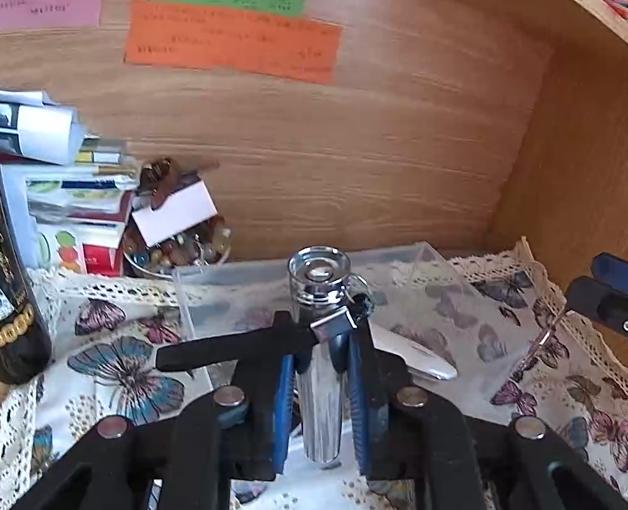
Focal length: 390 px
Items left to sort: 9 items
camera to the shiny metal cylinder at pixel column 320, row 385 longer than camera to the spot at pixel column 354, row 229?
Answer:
no
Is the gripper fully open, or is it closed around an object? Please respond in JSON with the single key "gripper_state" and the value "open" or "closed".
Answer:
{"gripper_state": "closed"}
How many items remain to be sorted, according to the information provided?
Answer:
9 items
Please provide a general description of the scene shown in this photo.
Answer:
The photo shows a wooden shelf or cubby lined with a butterfly-patterned cloth that has a lace edge. A black gripper with blue pads is at a shiny metal cylinder, with a clear plastic tray behind it. Papers, pens and a bowl of beads or similar small round items stand to the left, and coloured paper notes are attached to the back panel.
